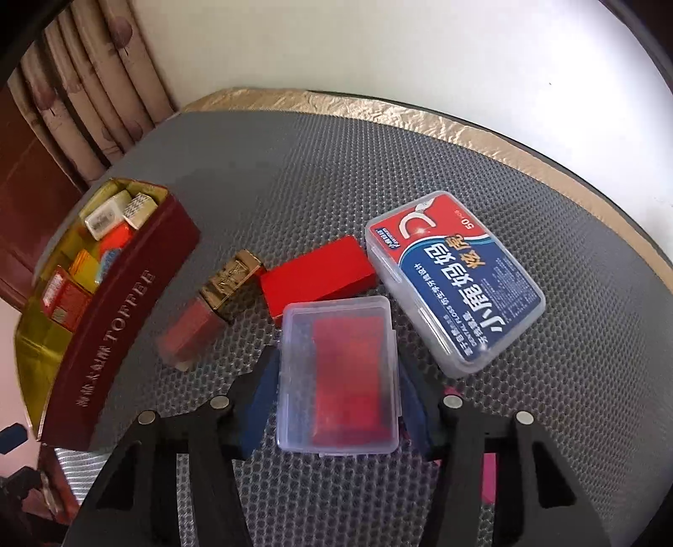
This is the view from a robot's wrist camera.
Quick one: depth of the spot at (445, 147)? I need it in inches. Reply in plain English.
The distance from the camera to the spot at (445, 147) is 8.1 in.
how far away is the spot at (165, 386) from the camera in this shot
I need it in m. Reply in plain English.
The spot at (165, 386) sits 0.128 m from the camera.
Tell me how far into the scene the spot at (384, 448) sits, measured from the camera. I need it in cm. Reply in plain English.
Along the camera's viewing axis, the spot at (384, 448) is 8.9 cm out.
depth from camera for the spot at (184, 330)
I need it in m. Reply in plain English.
From the viewpoint of this photo, the spot at (184, 330) is 0.124 m away.
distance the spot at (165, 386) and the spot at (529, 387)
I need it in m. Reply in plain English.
The estimated distance from the spot at (529, 387) to the spot at (165, 386) is 0.213 m.
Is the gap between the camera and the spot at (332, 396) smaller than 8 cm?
No.
